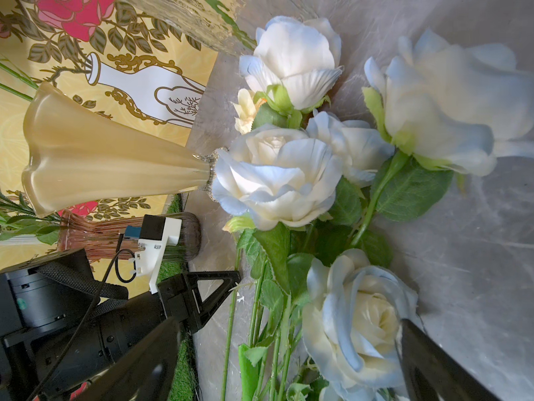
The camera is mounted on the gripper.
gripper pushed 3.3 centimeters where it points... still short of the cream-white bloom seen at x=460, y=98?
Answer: Yes.
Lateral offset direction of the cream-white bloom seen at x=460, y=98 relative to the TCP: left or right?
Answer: right
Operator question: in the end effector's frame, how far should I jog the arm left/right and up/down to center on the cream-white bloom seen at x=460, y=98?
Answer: Right: 8.0 centimeters, up: 8.1 centimeters.
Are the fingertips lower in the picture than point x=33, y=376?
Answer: No.
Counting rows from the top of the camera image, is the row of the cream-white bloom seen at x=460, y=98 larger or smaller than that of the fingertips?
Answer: Smaller.
